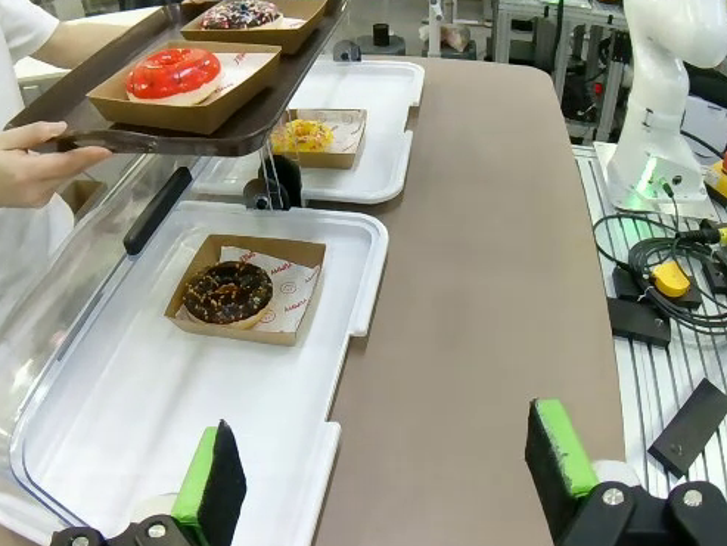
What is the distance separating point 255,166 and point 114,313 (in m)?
0.304

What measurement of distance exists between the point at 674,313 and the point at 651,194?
310mm

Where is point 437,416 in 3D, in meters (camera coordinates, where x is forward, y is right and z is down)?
(0.462, 0.066, 0.128)

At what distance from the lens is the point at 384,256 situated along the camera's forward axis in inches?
22.69

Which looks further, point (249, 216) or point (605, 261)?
point (605, 261)

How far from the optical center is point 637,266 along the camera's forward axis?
77.5cm

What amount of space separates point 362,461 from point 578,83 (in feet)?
9.266

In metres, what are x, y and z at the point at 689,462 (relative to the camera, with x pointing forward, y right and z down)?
(0.536, 0.398, 0.228)

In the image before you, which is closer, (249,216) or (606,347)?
(606,347)

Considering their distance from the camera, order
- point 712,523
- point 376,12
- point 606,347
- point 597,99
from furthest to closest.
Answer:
point 376,12 → point 597,99 → point 606,347 → point 712,523

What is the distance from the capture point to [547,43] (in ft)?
9.731

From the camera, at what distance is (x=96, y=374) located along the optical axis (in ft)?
1.606

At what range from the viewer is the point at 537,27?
10.135 feet

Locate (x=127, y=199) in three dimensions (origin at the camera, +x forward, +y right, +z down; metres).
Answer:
(0.393, -0.187, -0.058)

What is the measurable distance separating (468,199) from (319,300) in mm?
261

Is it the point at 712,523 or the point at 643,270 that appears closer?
the point at 712,523

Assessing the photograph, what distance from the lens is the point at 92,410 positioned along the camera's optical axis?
45.9cm

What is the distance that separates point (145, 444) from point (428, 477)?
0.819 ft

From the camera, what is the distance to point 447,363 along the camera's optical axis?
50.4cm

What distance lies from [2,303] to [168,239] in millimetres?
300

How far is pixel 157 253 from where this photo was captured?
60.9 centimetres

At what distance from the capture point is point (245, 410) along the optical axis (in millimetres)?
461

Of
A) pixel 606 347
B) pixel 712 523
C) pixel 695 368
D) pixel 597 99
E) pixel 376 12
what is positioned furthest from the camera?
pixel 376 12
